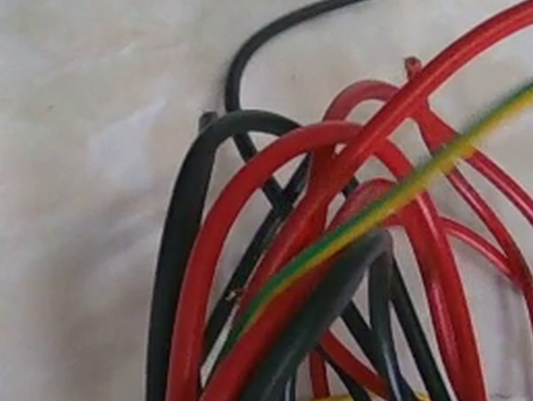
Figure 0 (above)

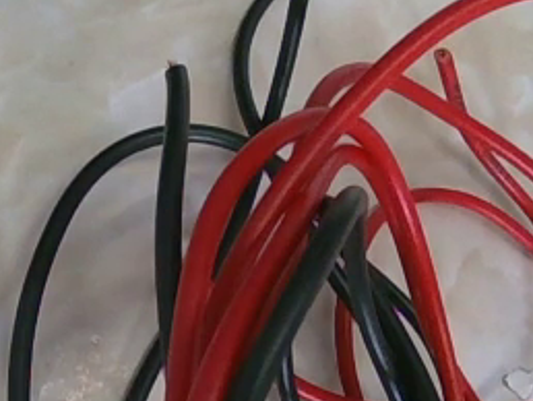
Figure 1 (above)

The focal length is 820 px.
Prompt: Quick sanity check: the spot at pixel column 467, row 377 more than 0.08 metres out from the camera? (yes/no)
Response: yes

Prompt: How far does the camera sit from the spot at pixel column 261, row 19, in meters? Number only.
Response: 0.174

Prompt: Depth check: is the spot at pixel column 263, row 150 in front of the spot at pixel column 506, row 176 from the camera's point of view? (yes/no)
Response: yes

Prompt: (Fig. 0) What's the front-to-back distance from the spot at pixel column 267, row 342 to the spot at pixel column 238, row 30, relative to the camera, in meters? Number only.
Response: 0.098

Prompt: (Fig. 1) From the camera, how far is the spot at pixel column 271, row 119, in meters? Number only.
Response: 0.164

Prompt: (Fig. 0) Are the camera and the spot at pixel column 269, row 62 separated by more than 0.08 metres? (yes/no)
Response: yes

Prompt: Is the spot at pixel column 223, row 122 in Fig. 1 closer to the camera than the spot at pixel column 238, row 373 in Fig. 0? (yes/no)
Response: no

